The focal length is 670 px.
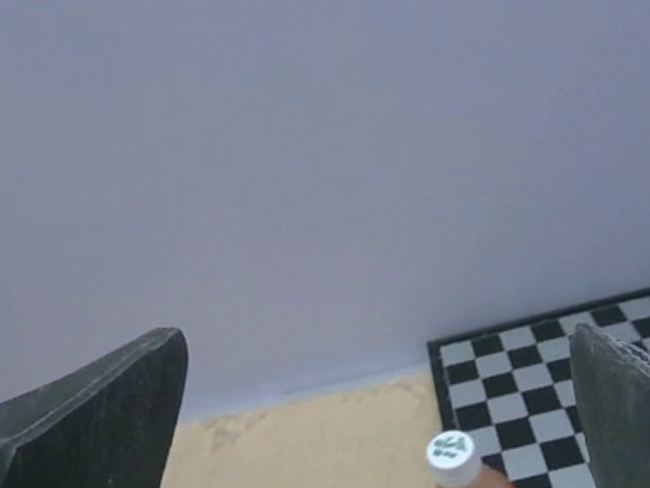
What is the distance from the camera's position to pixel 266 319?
31.56 inches

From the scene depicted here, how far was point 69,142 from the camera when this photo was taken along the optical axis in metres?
0.709

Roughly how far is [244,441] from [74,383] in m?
0.699

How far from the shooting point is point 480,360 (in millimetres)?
742

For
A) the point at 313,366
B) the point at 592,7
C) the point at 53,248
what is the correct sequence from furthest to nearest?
the point at 313,366 → the point at 53,248 → the point at 592,7

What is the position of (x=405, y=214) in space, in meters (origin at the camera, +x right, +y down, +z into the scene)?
(0.088, -0.032, 0.728)

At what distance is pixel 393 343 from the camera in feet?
2.659

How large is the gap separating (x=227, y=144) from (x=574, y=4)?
36.4 centimetres

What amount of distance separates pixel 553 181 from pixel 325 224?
0.250 meters

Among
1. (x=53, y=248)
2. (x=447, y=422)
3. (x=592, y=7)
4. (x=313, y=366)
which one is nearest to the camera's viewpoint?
(x=592, y=7)

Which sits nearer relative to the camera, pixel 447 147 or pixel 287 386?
pixel 447 147

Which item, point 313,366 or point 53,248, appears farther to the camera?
point 313,366

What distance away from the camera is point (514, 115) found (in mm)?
668

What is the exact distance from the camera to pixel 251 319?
2.633 feet

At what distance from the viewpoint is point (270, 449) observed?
2.468ft

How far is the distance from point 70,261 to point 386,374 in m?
0.385

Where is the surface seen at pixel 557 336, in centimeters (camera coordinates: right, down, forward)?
(26.2, 10.5, 73.6)

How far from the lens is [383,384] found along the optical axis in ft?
2.587

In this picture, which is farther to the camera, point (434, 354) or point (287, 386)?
point (287, 386)

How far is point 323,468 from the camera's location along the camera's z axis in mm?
705

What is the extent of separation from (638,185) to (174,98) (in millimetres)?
491

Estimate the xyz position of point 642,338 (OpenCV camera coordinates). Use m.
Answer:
(0.341, 0.102, 0.693)

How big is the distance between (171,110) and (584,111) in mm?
415
